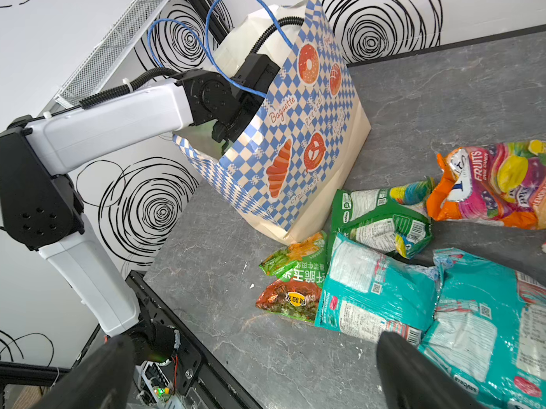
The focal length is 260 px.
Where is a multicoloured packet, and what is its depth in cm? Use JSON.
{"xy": [504, 183], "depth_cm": 32.8}
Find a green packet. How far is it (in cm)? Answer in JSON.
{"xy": [383, 218], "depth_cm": 37.4}
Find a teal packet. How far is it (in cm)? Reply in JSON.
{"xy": [380, 294], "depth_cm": 32.3}
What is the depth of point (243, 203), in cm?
37.6
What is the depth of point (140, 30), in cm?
64.9
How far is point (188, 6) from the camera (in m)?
0.784
